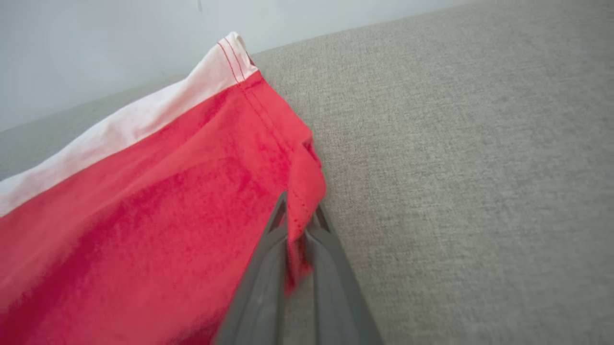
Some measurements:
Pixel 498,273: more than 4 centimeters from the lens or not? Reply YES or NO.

YES

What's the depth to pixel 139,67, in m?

0.368 meters

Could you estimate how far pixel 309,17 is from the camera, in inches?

12.3 inches

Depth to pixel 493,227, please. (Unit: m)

0.081 meters

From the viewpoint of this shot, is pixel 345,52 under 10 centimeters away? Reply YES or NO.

NO

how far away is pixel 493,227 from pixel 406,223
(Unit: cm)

2.9 centimeters

